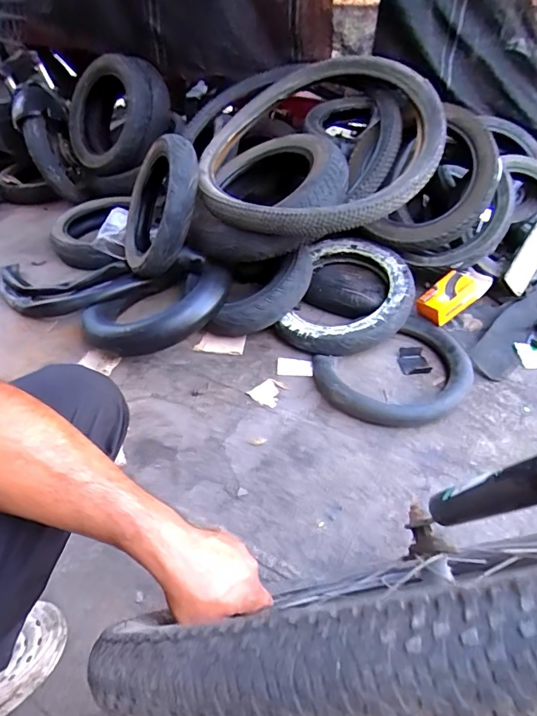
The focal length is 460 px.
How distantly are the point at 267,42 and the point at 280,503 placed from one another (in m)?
1.432

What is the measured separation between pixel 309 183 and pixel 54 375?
0.707 meters

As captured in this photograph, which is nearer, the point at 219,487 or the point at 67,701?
the point at 67,701

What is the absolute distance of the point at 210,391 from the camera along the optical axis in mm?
1010

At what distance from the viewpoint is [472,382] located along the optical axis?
963 millimetres

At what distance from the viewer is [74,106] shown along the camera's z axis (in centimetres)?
157.8

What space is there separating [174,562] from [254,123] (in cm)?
120.9

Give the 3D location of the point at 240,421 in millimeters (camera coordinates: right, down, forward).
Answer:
(-57, 131, 940)

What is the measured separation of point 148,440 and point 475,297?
816mm

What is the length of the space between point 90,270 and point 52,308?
19.4 cm

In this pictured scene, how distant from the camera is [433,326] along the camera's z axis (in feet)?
3.538

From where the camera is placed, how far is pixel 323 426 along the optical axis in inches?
36.61

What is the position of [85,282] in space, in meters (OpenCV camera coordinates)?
(-0.509, -0.209, 1.273)

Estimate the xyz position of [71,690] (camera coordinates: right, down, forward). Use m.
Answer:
(-0.265, 0.447, 0.615)

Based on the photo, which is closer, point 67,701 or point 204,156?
point 67,701

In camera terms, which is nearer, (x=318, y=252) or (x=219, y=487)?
(x=219, y=487)

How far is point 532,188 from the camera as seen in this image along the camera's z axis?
140.3 cm

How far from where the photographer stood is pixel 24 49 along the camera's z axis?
147.5 centimetres

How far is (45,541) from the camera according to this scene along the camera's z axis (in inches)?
18.91

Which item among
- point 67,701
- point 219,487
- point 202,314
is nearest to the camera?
point 67,701

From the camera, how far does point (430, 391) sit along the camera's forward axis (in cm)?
98.2

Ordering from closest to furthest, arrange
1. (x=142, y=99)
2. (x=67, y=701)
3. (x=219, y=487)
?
(x=67, y=701) < (x=219, y=487) < (x=142, y=99)

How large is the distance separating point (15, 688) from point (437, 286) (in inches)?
42.44
